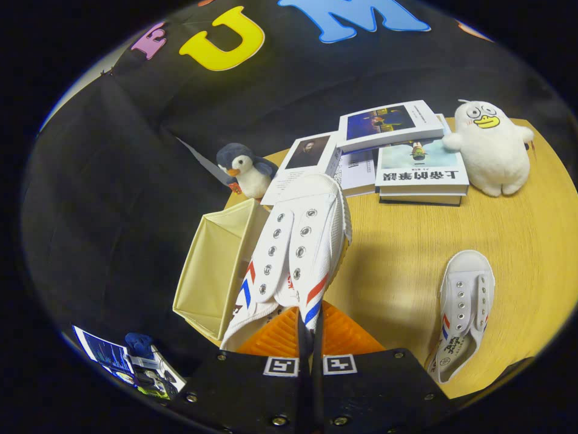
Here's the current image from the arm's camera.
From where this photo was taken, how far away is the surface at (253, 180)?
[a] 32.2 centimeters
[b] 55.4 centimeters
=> [b] 55.4 centimeters
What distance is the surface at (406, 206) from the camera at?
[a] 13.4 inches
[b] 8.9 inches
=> [a] 13.4 inches
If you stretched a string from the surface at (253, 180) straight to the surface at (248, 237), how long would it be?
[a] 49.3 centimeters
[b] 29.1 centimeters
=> [b] 29.1 centimeters
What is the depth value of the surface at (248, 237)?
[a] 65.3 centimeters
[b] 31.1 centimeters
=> [b] 31.1 centimeters
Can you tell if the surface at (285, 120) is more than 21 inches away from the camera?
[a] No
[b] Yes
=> [b] Yes
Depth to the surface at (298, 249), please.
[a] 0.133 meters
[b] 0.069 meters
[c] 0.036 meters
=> [a] 0.133 meters
